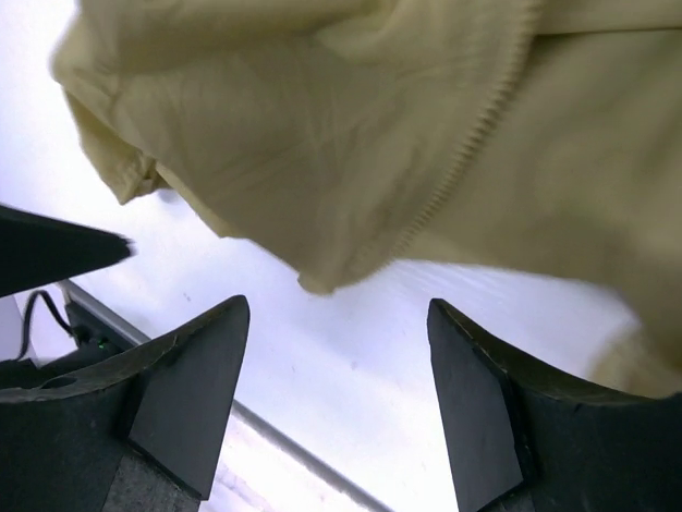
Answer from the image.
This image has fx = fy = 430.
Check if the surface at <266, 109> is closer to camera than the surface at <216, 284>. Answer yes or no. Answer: yes
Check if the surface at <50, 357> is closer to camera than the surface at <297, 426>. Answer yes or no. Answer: no
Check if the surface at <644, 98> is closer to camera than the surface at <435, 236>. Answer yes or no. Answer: yes
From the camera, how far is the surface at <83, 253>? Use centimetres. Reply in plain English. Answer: Around 17.0 centimetres.
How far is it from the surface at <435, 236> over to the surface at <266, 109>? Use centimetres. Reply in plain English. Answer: Estimated: 8.5 centimetres.
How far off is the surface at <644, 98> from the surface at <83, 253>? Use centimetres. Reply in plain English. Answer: Just about 19.7 centimetres.
